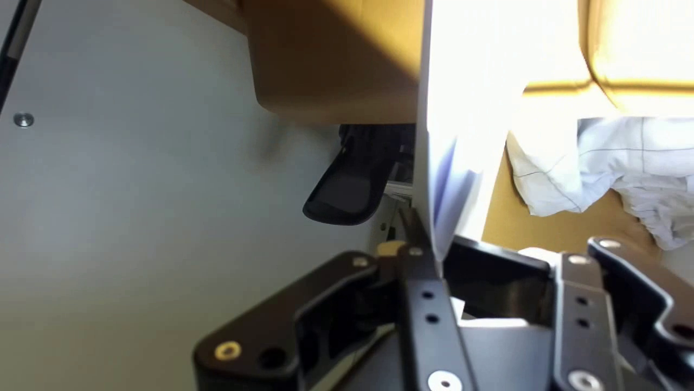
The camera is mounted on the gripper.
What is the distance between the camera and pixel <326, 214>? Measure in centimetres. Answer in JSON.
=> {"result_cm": 151.8}
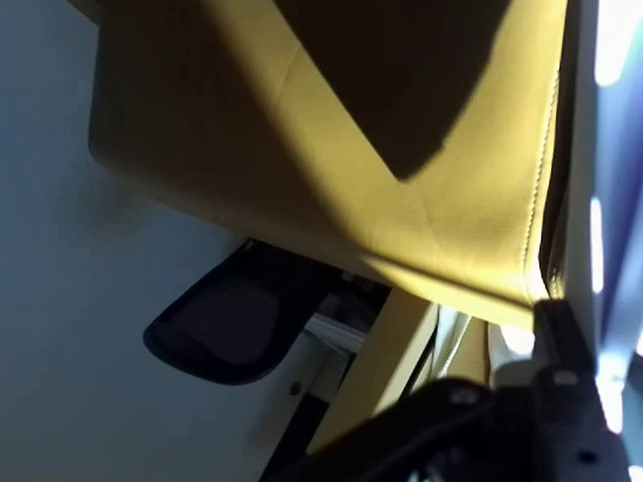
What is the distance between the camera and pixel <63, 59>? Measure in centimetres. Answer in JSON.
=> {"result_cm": 219.8}
